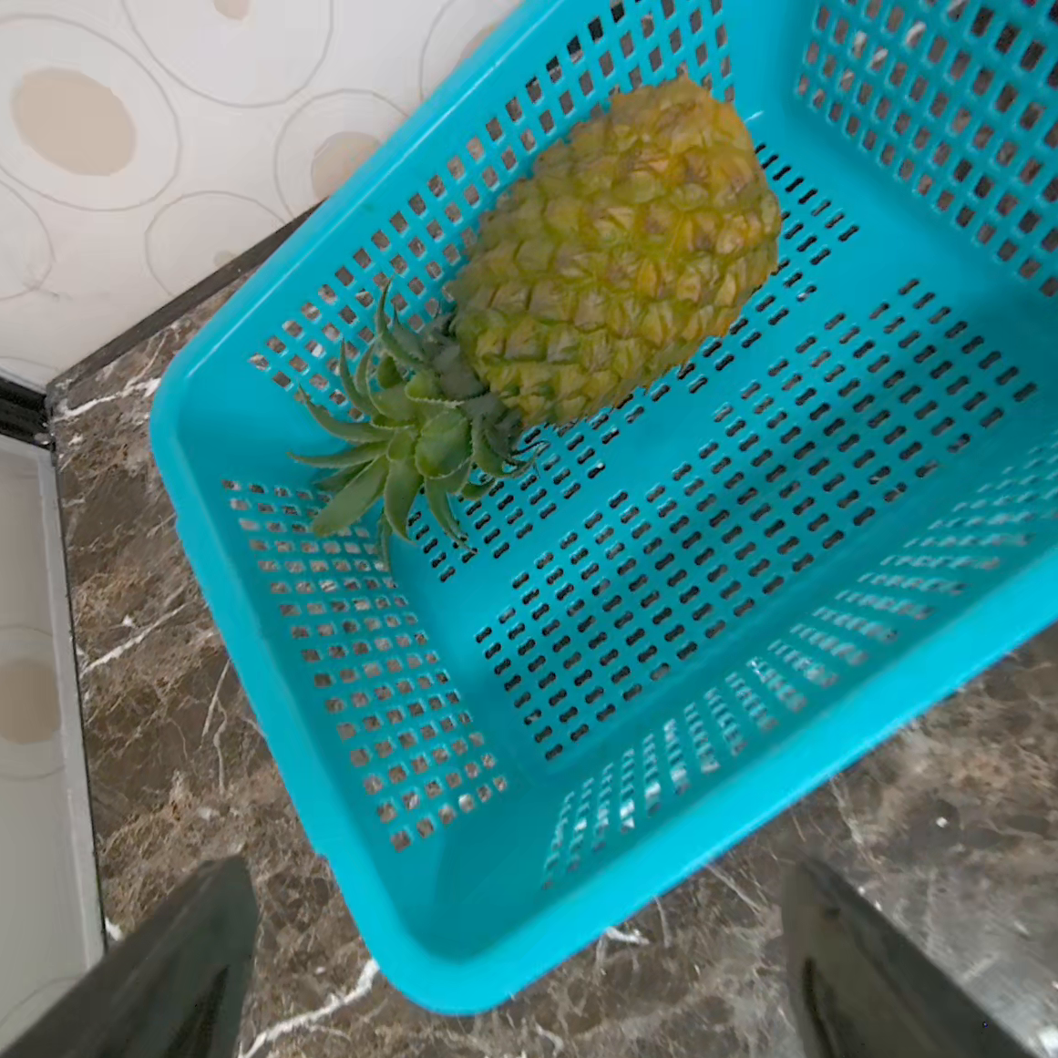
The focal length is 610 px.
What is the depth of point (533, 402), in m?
0.254
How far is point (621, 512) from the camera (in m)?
0.293
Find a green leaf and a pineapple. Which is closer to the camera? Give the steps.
Green leaf: at (351, 457), depth ≈ 26.8 cm
Pineapple: at (624, 252), depth ≈ 21.8 cm
Depths: 21.8 < 26.8
Closer: pineapple
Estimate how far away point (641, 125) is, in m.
0.216
